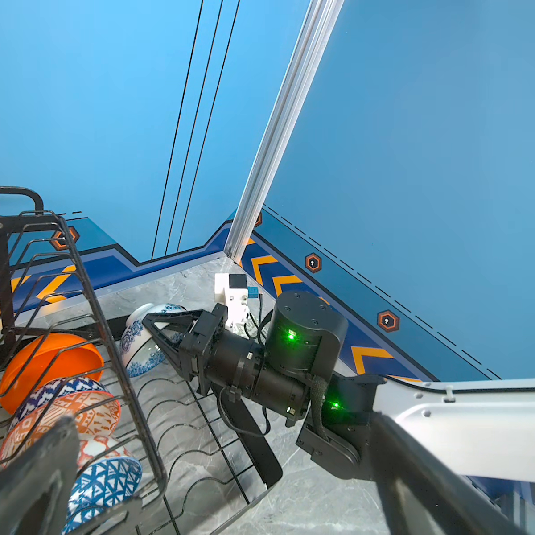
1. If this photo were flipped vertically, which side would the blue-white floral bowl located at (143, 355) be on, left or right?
Left.
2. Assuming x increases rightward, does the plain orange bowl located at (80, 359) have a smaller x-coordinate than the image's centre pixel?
Yes.
